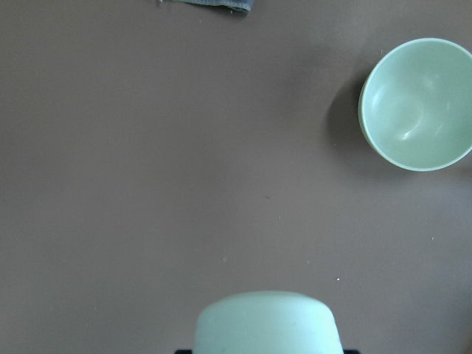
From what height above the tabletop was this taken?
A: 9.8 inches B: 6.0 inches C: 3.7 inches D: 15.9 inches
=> D: 15.9 inches
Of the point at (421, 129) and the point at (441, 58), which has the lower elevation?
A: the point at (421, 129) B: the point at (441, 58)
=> A: the point at (421, 129)
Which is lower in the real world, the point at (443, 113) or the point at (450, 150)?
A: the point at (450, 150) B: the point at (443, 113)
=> B: the point at (443, 113)
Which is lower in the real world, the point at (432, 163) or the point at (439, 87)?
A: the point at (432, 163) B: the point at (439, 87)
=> B: the point at (439, 87)
